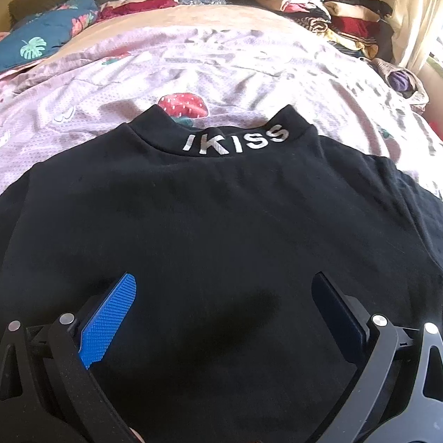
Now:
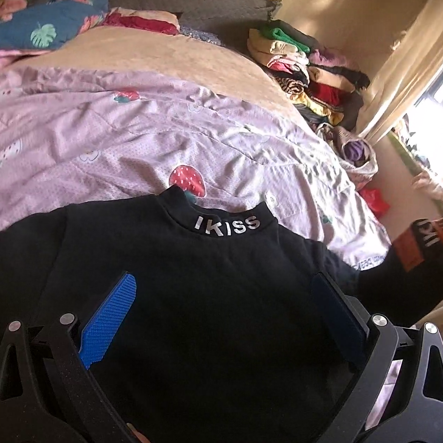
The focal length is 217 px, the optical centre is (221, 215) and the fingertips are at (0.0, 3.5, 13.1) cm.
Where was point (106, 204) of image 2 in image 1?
[70, 151]
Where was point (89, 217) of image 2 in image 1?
[51, 169]
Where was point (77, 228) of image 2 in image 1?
[36, 184]
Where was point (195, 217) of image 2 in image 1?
[184, 137]
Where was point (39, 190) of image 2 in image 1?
[16, 164]
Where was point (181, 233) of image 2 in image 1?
[162, 160]
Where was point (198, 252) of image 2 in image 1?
[188, 182]
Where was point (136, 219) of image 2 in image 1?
[101, 156]
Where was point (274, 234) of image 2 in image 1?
[313, 144]
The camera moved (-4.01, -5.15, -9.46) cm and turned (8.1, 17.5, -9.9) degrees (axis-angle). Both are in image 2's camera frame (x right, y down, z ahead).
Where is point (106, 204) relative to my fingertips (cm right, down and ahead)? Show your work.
Match in image 1: (70, 151)
Lens distortion: too large to triangulate
Depth by eye ≈ 20.8 cm
Right of the camera ≈ -12.4 cm
Down from the camera ≈ -1.2 cm
Offset = (right, down, depth) - fingertips = (-12.4, -1.2, 20.8) - (0.0, 3.5, 13.1) = (-12.4, -4.7, 7.7) cm
Is that point where the fingertips would close? no
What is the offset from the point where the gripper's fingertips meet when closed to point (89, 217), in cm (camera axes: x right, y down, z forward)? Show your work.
Match in image 1: (51, 169)
Lens distortion: too large to triangulate
Depth by eye ≈ 19.0 cm
Right of the camera ≈ -13.3 cm
Down from the camera ≈ 0.2 cm
Offset = (right, down, depth) - fingertips = (-13.3, 0.2, 19.0) - (0.0, 3.5, 13.1) = (-13.3, -3.3, 5.9) cm
Is that point where the fingertips would close? no
